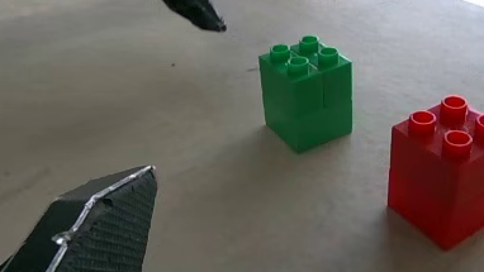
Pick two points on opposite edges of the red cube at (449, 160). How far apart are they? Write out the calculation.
Real span ≈ 4.8 cm
Opposite edges: (432, 237), (463, 100)
Span in the image = √((463 - 432)² + (237 - 100)²) = 140 px
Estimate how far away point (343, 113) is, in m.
0.23
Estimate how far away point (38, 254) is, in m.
0.07
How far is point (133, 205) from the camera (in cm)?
8.9
